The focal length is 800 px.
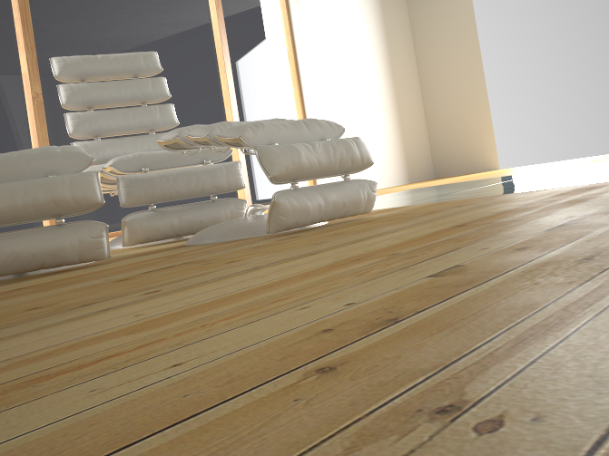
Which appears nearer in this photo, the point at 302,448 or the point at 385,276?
the point at 302,448

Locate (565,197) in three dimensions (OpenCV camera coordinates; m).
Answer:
(0.78, -0.09, 2.44)

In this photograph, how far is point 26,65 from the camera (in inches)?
189

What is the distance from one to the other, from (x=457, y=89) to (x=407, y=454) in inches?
330

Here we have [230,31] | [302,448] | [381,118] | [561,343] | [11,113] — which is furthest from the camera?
[381,118]

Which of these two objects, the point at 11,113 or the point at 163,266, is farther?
the point at 11,113

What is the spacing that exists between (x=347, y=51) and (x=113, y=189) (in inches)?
176

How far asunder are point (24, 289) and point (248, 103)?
4.70 m

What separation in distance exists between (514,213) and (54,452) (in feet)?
5.60

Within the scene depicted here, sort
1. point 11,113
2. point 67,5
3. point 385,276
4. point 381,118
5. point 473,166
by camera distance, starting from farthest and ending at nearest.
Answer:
1. point 473,166
2. point 381,118
3. point 67,5
4. point 11,113
5. point 385,276

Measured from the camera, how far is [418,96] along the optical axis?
8.73 metres

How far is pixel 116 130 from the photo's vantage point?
3.88 m

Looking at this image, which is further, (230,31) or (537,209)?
(230,31)

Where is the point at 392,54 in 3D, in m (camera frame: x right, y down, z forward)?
(0.92, -1.81, 8.33)

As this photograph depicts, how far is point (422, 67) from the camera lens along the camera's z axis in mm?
8733

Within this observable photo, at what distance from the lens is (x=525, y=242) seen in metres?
1.40

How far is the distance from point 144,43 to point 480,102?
13.4 ft

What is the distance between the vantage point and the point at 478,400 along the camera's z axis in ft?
1.76

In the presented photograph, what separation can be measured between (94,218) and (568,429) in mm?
4926

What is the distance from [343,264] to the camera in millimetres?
1484

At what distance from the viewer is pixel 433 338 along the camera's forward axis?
0.74 meters

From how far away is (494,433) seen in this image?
0.47 m

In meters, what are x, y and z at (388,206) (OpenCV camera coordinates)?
(0.38, -0.10, 3.65)
